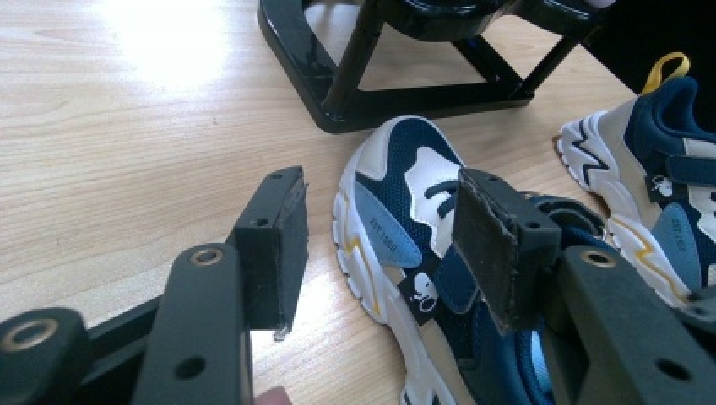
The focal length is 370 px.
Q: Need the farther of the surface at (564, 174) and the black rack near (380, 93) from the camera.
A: The surface at (564, 174)
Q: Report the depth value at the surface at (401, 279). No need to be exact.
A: About 18 cm
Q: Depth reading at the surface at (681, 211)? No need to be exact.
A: About 28 cm
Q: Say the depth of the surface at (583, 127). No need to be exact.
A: About 35 cm
